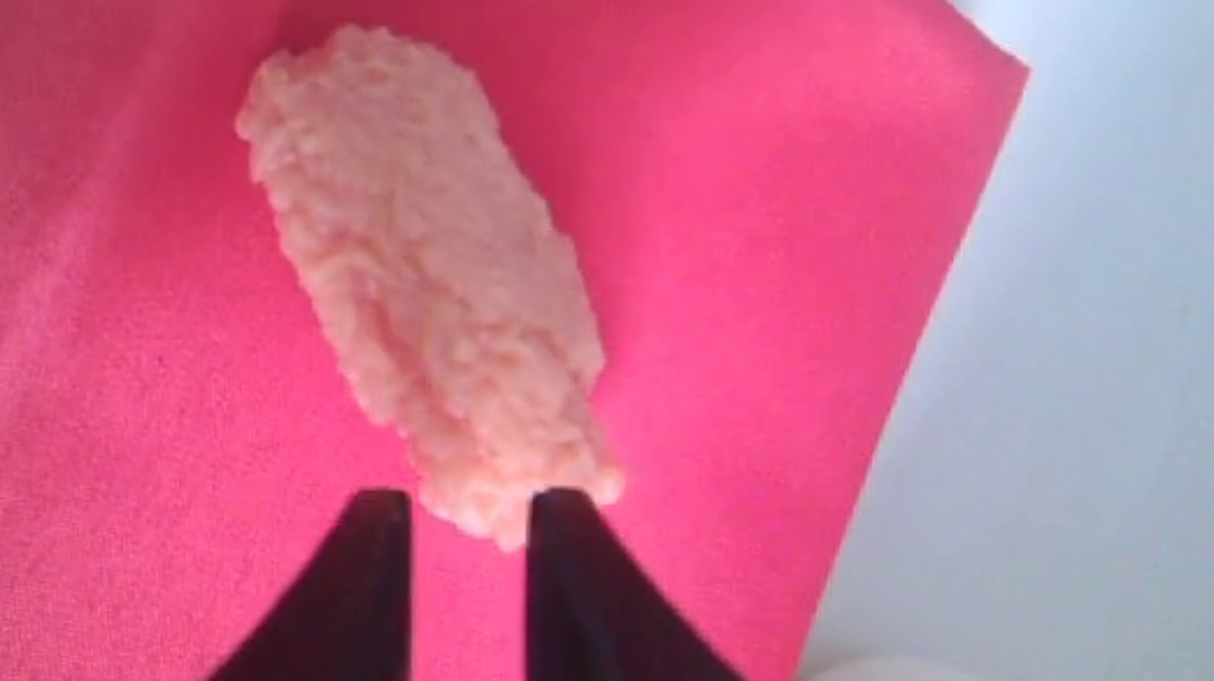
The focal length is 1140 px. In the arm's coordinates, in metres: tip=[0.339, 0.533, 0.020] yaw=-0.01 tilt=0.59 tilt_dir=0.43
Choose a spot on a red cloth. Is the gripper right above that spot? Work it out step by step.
Red cloth: pixel (47, 433)
Spot straight below the gripper: (311, 464)
Error right in the picture ≈ -0.033 m
Error up in the picture ≈ 0.008 m
Picture right, in the arm's axes = (cos(yaw), sin(yaw)) = (cos(-0.01), sin(-0.01)) = (1.000, -0.010)
Picture up, in the arm's axes = (-sin(yaw), cos(yaw)) = (0.010, 1.000)
Move = error right × picture right + error up × picture up = -0.033 × (1.000, -0.010) + 0.008 × (0.010, 1.000) = (-0.033, 0.008) m
New position = tip + move = (0.339, 0.533) + (-0.033, 0.008) = (0.306, 0.541) m
Length of the move = √((-0.033)² + 0.008²) = 0.034 m
Lined up (within 0.02 m)? 0.034 ≥ 0.02, so no
